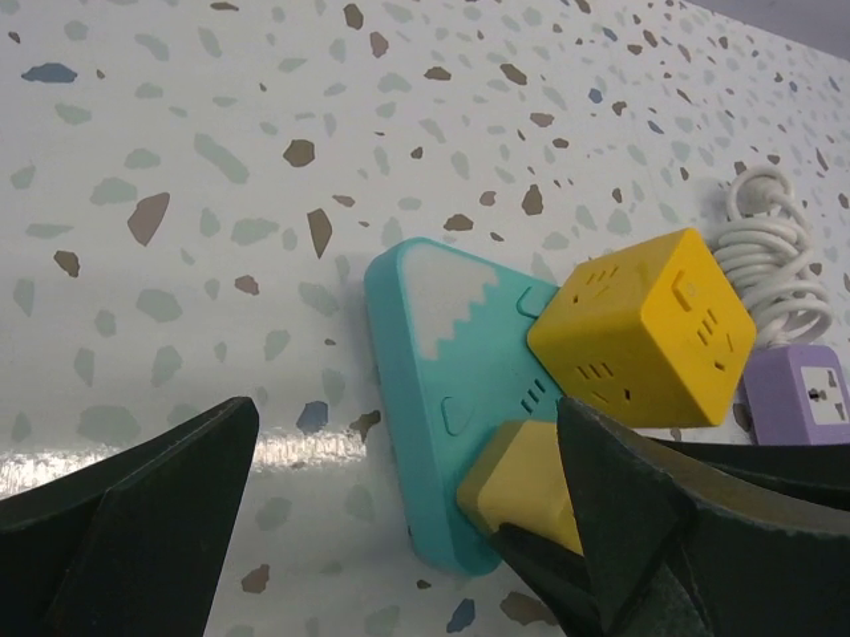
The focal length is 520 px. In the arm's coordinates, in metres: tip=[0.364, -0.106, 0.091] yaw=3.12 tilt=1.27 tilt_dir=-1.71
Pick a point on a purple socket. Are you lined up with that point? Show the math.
Purple socket: at (804, 398)
Where the gripper would land, going straight down: (340, 452)
Gap right in the image ≈ 0.256 m
Gap up in the image ≈ 0.040 m
Image right, in the arm's axes = (cos(yaw), sin(yaw)) = (cos(3.12), sin(3.12)) = (-1.000, 0.022)
Image up, in the arm's axes = (-sin(yaw), cos(yaw)) = (-0.022, -1.000)
Move = gap right × image right + gap up × image up = 0.256 × (-1.000, 0.022) + 0.040 × (-0.022, -1.000) = (-0.257, -0.034) m
Target = tip + move = (0.364, -0.106) + (-0.257, -0.034) = (0.107, -0.140) m
Length of the move = √((-0.257)² + (-0.034)²) = 0.259 m
Lined up (within 0.02 m)? 0.259 ≥ 0.02, so no
